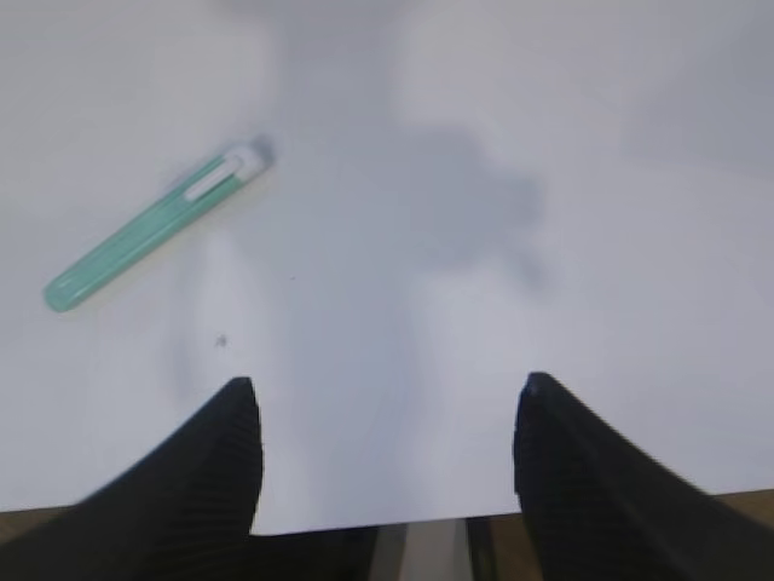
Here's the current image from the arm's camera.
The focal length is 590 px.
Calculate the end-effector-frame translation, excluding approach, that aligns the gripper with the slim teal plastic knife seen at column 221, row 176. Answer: Left 2.7 inches, up 0.1 inches.
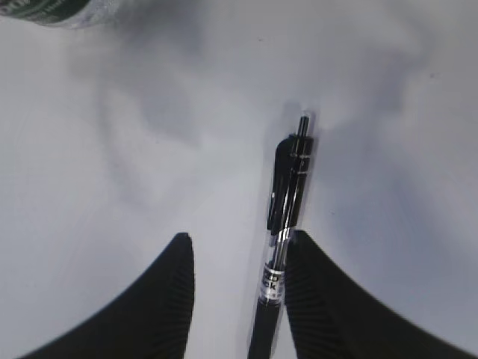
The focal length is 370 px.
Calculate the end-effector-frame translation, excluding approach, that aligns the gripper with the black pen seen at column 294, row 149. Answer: Right 1.1 inches, up 0.4 inches.
